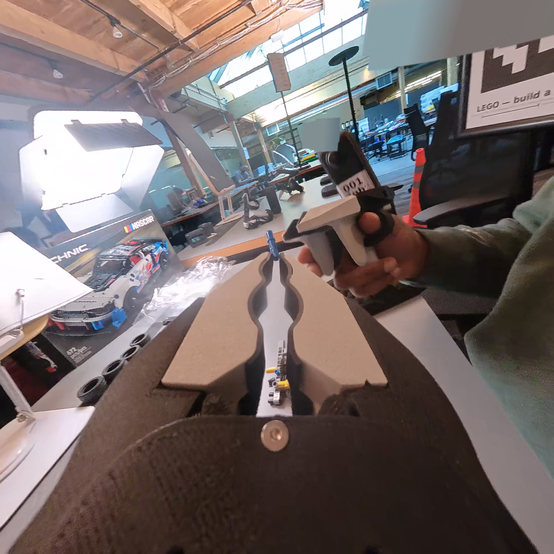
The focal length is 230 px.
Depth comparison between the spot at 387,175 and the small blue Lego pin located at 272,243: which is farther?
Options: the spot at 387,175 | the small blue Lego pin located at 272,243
the spot at 387,175
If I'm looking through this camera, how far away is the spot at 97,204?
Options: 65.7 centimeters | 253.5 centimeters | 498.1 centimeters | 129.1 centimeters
65.7 centimeters
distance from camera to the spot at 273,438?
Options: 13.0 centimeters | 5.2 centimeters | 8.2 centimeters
5.2 centimeters
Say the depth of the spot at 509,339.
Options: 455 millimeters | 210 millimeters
210 millimeters
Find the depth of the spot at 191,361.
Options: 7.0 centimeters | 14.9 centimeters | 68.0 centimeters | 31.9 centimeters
7.0 centimeters
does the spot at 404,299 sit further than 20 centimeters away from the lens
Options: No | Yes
Yes
